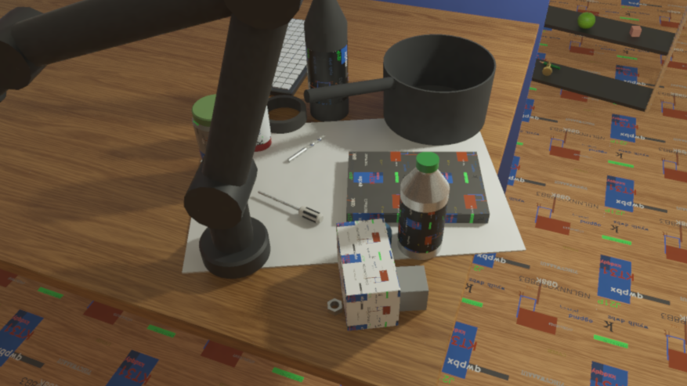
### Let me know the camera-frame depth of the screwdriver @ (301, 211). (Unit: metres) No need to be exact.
Around 0.92m.

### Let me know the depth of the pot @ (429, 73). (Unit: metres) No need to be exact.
Around 1.17m.

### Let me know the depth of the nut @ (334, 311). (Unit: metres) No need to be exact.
Around 0.79m.

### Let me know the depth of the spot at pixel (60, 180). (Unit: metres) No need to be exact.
Around 1.02m.

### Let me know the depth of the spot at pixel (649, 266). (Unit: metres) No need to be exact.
Around 1.78m.

